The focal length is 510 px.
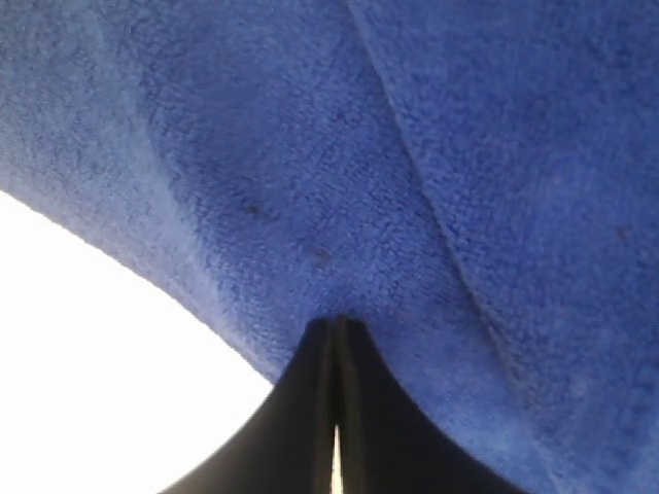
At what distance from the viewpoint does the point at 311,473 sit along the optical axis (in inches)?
2.46

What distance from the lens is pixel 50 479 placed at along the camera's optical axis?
188 millimetres

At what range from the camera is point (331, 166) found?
0.346 feet

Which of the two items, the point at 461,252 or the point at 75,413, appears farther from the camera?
the point at 75,413

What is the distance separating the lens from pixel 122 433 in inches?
6.58

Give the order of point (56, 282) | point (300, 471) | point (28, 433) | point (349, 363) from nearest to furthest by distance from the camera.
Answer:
point (300, 471)
point (349, 363)
point (56, 282)
point (28, 433)

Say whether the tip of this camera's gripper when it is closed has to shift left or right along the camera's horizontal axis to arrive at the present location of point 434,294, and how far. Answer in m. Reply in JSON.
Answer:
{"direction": "right", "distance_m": 0.021}

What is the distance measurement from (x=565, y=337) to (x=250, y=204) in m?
0.072

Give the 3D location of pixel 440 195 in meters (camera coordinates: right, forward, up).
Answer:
(0.022, 0.101, 0.006)

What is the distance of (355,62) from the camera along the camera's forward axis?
100 millimetres

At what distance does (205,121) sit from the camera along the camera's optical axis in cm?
10.5

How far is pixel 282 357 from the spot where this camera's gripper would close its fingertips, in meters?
0.012

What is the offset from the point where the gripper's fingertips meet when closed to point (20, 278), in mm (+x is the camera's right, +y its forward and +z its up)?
(-91, 28, 16)

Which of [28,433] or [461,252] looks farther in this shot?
[28,433]

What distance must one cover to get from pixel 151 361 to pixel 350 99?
0.100 m

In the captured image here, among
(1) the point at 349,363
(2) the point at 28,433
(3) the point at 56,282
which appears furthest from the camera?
(2) the point at 28,433

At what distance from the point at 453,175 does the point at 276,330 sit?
5.4 cm

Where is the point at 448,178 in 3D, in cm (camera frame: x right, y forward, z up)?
(2.4, 9.9, 0.9)

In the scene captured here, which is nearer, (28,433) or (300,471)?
(300,471)

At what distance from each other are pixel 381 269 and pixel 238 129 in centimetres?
4.3

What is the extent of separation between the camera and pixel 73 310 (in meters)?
0.149

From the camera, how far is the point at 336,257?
4.37 inches

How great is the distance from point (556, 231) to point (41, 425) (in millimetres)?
175

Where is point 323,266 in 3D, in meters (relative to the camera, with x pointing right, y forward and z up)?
(-0.001, 0.112, -0.009)

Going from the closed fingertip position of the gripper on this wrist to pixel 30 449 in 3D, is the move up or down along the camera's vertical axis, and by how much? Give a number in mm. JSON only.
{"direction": "down", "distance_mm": 49}

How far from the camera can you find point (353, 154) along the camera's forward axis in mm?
104

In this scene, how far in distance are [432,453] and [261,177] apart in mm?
64
